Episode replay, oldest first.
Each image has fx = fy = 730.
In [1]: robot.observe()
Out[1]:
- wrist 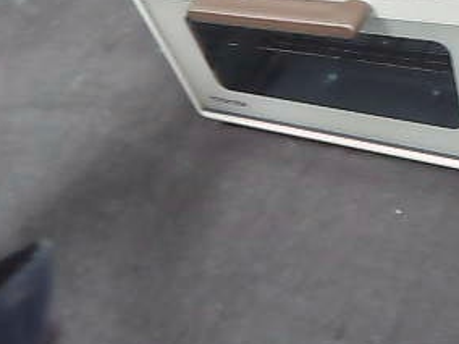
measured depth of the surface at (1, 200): 75 cm
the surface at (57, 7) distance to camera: 95 cm
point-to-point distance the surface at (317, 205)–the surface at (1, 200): 33 cm
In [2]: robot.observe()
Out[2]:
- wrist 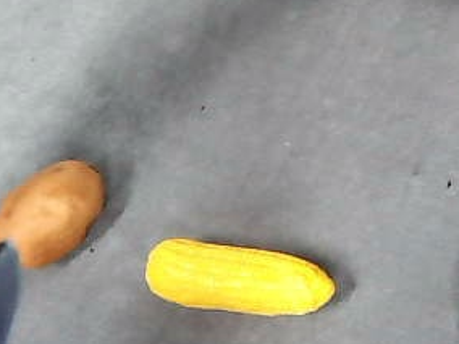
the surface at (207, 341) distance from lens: 50 cm
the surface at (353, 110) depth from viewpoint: 53 cm
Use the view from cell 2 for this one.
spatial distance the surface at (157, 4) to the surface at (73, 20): 10 cm
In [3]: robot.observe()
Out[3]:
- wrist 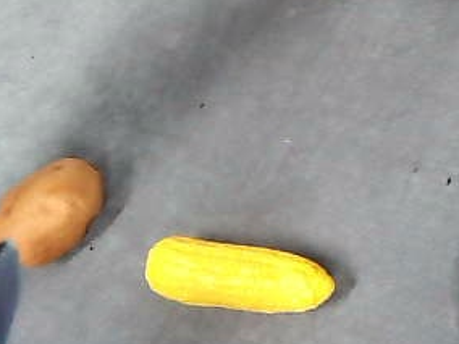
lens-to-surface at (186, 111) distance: 60 cm
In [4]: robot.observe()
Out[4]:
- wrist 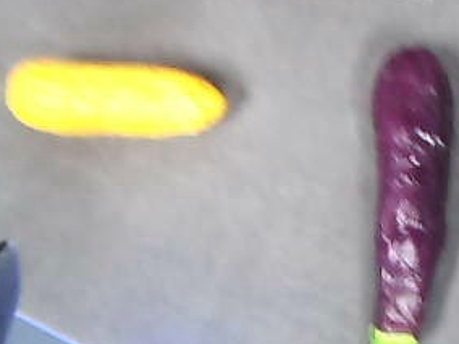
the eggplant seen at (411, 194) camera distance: 36 cm
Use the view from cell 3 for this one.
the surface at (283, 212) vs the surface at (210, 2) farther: the surface at (210, 2)
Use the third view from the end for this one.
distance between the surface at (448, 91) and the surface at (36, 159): 36 cm
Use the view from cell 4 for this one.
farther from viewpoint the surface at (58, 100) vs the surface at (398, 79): the surface at (58, 100)
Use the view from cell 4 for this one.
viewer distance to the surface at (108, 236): 45 cm
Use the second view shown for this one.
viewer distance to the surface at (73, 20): 72 cm
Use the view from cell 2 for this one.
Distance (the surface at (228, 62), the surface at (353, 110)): 13 cm
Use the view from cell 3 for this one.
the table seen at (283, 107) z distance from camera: 55 cm
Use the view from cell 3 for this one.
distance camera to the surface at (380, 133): 50 cm
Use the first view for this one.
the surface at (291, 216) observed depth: 61 cm
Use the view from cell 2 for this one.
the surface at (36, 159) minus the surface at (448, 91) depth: 16 cm
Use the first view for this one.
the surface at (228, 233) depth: 62 cm
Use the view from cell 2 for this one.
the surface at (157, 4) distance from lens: 67 cm
